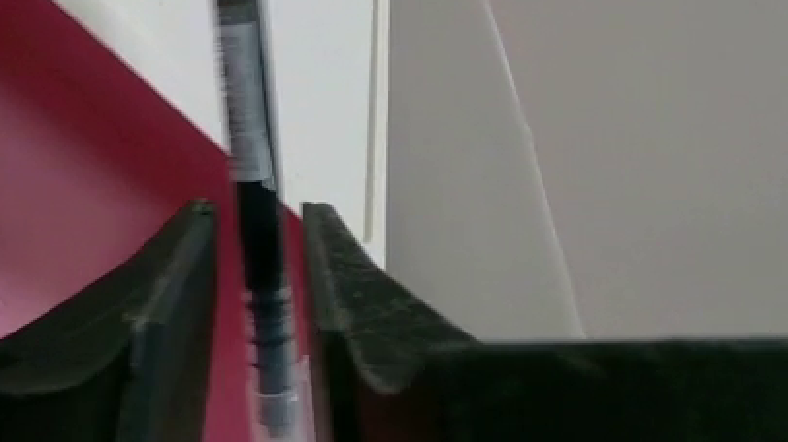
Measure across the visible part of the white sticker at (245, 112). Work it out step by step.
True size ≈ 3.0 cm
Endpoints: (238, 23), (252, 181)
Size in pixels = √((252 - 238)² + (181 - 23)²) = 159 px
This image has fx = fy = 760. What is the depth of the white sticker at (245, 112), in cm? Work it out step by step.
Distance = focal length · true size / size in pixels = 760 · 3.0 / 159 = 14.3 cm
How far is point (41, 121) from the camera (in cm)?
23.0
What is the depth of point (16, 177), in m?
0.219
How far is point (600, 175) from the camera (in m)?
0.505
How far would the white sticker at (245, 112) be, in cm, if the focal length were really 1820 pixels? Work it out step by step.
Distance = focal length · true size / size in pixels = 1820 · 3.0 / 159 = 34.3 cm
